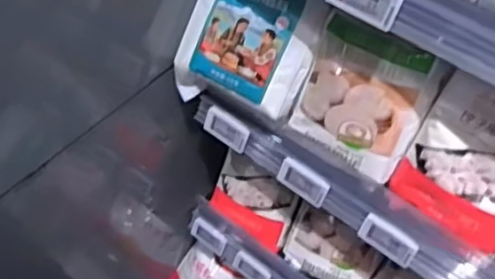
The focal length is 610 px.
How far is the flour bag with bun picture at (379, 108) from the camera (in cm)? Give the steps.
Endpoints: (394, 35), (334, 154)
Physical span: about 15.6 cm
Span in pixels = sqrt((394 - 334)^2 + (154 - 35)^2) = 133 px
Depth = focal length * physical span / span in pixels = 610 * 15.6 / 133 = 71.5 cm
